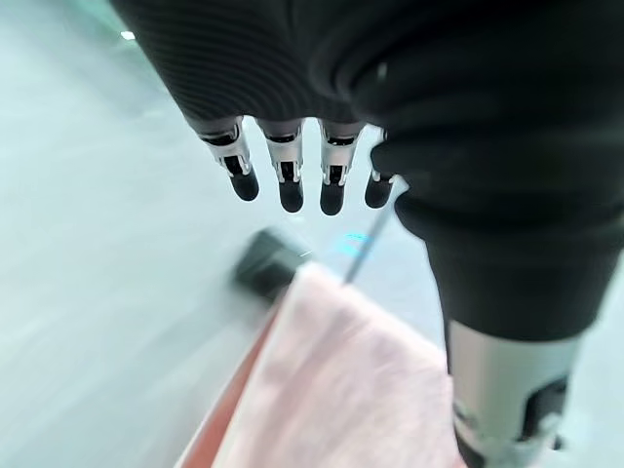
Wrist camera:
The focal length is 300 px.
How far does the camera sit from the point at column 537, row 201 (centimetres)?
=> 5.2 cm.
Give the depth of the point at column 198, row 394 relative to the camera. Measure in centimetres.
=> 29.4 cm.
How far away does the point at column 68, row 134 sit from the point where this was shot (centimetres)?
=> 27.0 cm.
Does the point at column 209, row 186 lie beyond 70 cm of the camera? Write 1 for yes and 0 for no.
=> 0
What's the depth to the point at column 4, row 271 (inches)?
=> 9.5 in.
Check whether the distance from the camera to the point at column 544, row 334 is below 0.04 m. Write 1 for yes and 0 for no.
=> 0
